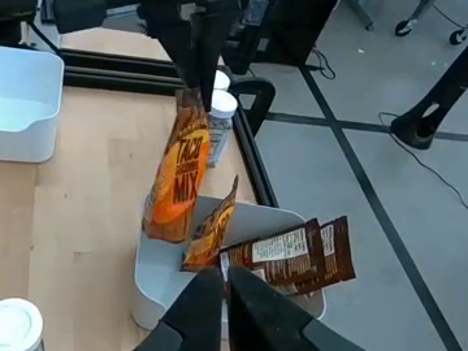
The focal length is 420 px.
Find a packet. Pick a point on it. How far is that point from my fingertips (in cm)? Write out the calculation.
Where the fingertips would meet: at (219, 283), depth ≈ 10.9 cm
Packet: at (172, 196), depth ≈ 32.8 cm
Ahead = object depth − fingertip depth = 32.8 − 10.9 = 21.9 cm
Right of the fingertips ≈ -1.5 cm
Down from the fingertips ≈ -3.0 cm
Straight-line distance = √(ahead² + right² + down²) = √(21.9² + (-1.5)² + (-3.0)²) = 22.2 cm
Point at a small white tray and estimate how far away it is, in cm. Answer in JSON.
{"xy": [259, 221], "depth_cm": 49.7}
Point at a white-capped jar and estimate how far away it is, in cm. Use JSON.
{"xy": [11, 321], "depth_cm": 31.2}
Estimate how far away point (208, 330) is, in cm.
7.1
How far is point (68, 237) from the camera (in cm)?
49.2
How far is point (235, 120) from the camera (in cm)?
67.9
